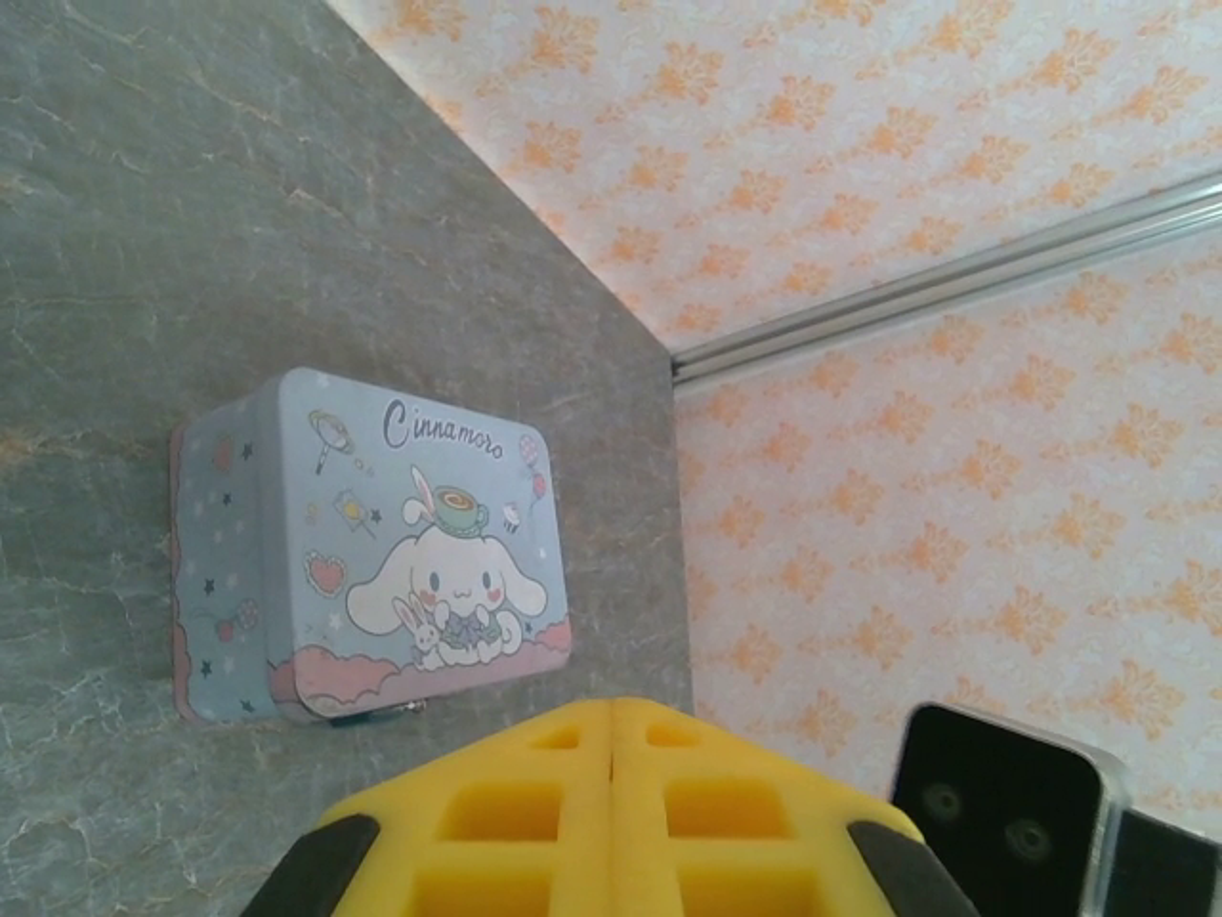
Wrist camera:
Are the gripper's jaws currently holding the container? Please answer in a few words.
No, they are not.

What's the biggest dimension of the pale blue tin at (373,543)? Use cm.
18.3 cm.

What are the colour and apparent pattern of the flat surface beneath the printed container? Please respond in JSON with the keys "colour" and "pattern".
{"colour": "grey", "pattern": "marble-like veining"}

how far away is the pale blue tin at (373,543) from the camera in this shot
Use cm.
29.3 cm.

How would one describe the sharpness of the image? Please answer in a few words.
Somewhat soft and slightly blurry.

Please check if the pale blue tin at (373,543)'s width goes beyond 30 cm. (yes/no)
No.

